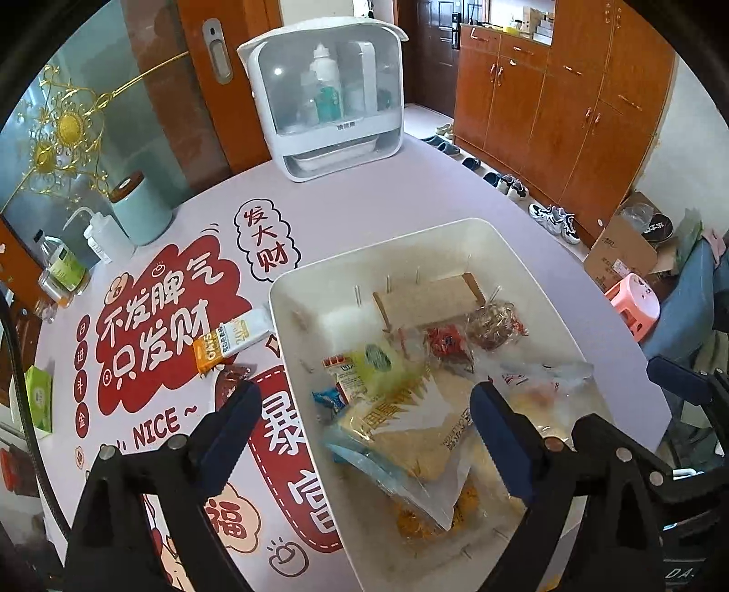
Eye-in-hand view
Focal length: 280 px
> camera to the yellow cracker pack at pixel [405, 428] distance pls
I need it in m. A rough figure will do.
0.19 m.
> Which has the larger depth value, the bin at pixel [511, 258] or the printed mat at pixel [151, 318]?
The printed mat.
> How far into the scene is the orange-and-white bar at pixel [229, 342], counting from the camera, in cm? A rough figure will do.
30 cm.
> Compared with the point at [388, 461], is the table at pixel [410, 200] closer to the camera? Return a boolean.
False
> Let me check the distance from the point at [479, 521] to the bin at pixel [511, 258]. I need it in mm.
257 mm.
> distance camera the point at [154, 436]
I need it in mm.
258 mm.
